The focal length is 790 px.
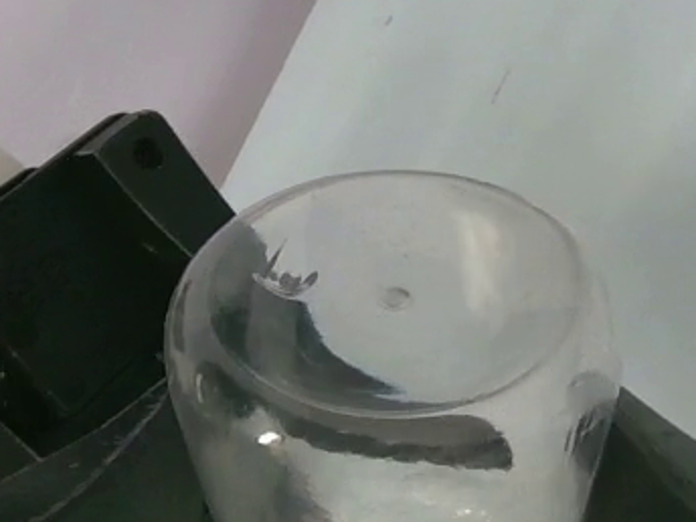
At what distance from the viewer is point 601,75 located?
1.502 ft

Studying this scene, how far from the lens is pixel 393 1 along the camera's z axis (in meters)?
0.62

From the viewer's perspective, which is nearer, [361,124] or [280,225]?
[280,225]

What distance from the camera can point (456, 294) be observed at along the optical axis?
131 millimetres

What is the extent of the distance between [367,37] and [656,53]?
0.26 metres

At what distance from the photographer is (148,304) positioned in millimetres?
208

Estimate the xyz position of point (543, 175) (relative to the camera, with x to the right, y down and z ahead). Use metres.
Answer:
(0.117, -0.051, 0.470)

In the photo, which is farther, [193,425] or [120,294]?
[120,294]

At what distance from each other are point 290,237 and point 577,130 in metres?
0.36

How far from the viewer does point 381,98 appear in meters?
0.60

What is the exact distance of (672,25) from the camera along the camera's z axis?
0.43 m

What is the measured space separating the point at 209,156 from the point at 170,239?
570 mm

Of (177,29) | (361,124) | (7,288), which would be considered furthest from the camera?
(177,29)

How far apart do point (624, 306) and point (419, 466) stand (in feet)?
1.05

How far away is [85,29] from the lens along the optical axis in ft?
2.14

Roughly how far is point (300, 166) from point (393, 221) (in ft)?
1.69

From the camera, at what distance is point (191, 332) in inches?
5.08

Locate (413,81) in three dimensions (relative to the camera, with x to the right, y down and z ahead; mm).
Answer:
(48, -129, 575)

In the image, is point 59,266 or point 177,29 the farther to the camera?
point 177,29

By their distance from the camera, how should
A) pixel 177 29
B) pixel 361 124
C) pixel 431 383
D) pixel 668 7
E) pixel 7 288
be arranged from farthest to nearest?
pixel 177 29, pixel 361 124, pixel 668 7, pixel 7 288, pixel 431 383

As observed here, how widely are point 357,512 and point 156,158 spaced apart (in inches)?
4.44

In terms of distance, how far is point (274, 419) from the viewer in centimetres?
11.8

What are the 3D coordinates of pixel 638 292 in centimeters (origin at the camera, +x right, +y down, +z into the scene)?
(15.2, 1.6, 40.4)
